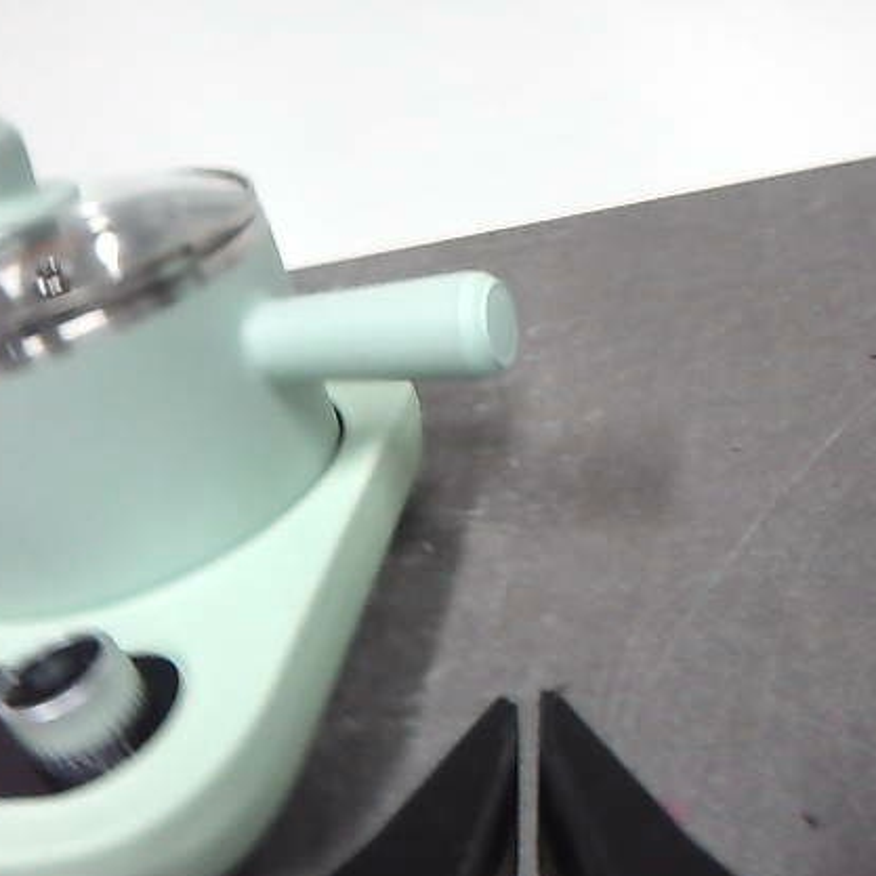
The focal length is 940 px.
**Question:** Give the lateral move that would center the gripper on the pot located at column 97, row 442.
**Answer:** 4.9 in to the left to line up with the pot located at column 97, row 442.

**Question:** how far till the fingertips are even with the pot located at column 97, row 442
**Answer:** 6.2 in.

